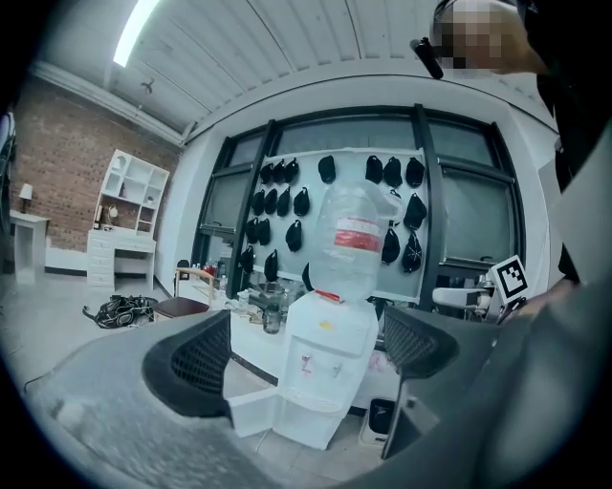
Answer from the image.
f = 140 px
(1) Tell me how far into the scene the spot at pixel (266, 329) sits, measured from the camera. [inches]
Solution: 37
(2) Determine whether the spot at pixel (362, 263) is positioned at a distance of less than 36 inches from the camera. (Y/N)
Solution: Y.
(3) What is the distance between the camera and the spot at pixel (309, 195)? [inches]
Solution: 50
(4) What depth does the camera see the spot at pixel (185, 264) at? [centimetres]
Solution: 150
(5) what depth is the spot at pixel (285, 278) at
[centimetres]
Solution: 129
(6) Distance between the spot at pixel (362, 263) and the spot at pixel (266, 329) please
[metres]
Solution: 0.91
